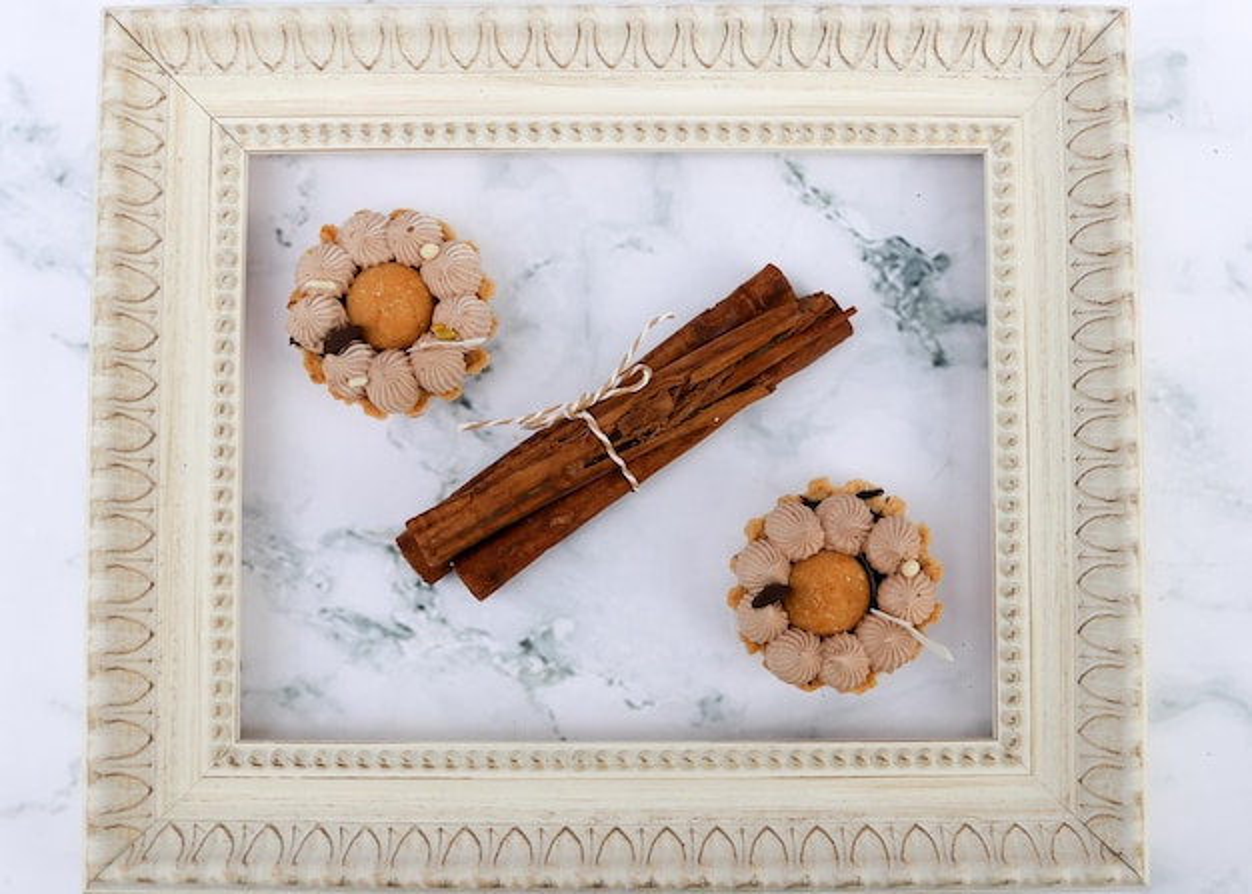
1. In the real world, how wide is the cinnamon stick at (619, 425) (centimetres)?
1.9 cm.
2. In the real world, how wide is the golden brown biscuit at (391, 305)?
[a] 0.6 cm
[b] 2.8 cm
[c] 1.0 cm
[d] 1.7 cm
b
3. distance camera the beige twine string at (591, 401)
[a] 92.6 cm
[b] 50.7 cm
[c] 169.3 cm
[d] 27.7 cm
b
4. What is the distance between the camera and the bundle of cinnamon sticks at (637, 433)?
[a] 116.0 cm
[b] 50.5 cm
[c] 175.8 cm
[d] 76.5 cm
b
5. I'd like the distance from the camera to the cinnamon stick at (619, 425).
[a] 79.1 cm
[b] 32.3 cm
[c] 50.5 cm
c
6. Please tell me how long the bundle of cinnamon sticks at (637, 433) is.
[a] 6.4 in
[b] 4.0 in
a
